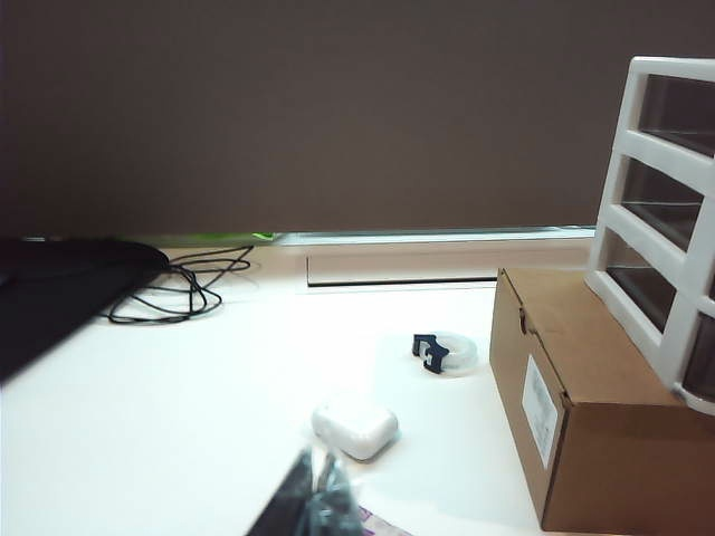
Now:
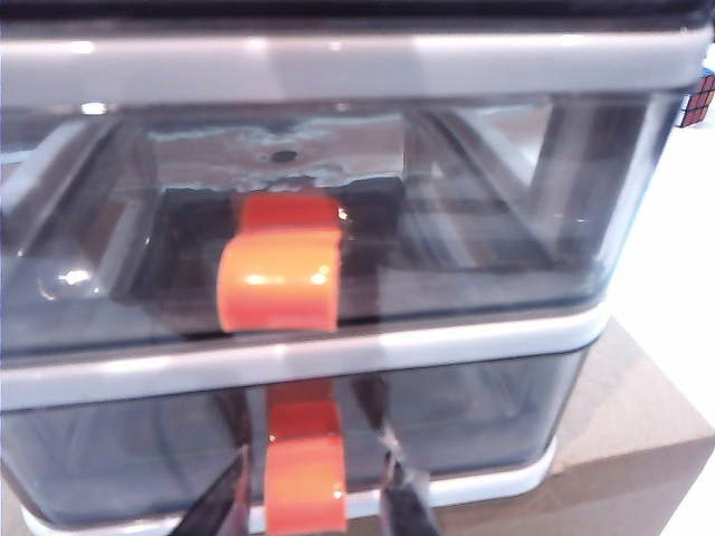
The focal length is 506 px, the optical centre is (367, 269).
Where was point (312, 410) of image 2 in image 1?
out of view
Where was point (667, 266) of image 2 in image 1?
out of view
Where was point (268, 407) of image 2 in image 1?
out of view
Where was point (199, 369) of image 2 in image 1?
out of view
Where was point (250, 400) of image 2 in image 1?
out of view
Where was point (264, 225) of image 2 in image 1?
out of view
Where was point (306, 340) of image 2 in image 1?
out of view
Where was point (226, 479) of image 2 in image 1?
on the gripper
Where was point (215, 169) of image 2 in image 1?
out of view
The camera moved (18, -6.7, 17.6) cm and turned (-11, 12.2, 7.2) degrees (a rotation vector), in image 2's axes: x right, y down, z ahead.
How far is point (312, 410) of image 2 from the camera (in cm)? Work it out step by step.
Match in image 1: out of view, so can't triangulate
Estimated depth ~ 10.9 cm
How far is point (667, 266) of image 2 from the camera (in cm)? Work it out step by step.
Match in image 1: out of view, so can't triangulate
Estimated depth ~ 37.4 cm
